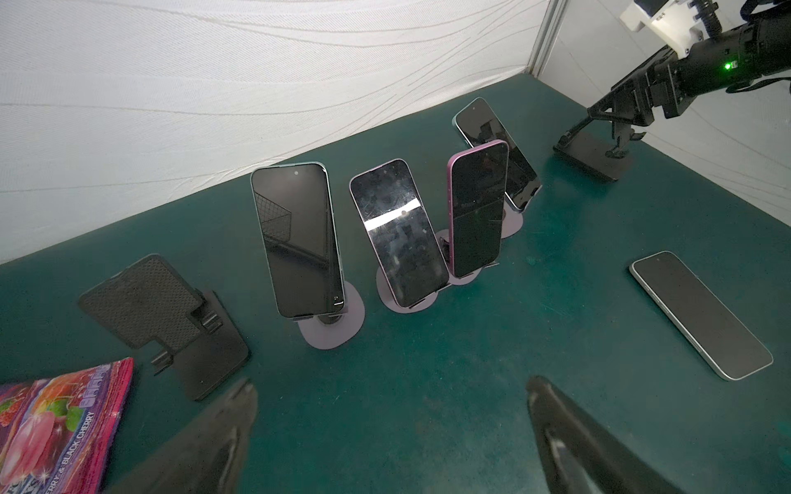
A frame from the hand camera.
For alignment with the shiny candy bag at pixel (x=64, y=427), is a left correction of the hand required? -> yes
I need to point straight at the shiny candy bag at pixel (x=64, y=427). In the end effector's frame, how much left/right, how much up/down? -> Shift 31.4 centimeters to the left and 18.8 centimeters down.
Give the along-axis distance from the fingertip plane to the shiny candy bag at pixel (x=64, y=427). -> Around 10.5 centimeters to go.
